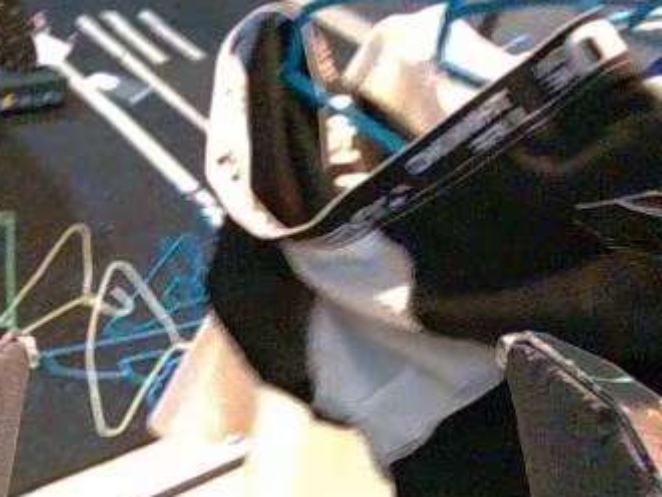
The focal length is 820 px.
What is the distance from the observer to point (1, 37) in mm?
1101

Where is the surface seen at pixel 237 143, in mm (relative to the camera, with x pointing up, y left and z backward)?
(57, 52, -448)

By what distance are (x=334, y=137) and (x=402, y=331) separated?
129 mm

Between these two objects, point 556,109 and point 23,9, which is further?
point 23,9

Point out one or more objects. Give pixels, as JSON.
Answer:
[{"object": "garment", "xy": [514, 215]}]

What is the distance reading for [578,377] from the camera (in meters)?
0.10

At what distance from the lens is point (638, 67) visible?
31.4 centimetres

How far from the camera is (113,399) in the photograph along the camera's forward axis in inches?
43.19

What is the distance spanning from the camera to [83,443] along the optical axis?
102.3 centimetres

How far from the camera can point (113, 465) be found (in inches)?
39.87

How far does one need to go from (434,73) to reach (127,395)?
78.3 cm

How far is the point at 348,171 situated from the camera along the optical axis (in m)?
0.47

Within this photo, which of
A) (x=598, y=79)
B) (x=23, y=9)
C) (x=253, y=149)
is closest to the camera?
(x=598, y=79)

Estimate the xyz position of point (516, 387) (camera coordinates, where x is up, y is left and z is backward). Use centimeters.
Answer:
(-1.9, -2.5, -11.8)

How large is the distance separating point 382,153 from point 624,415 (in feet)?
1.27

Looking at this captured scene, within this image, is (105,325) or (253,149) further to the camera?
(105,325)

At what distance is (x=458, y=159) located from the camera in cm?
34.6

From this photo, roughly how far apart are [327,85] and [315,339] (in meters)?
0.14
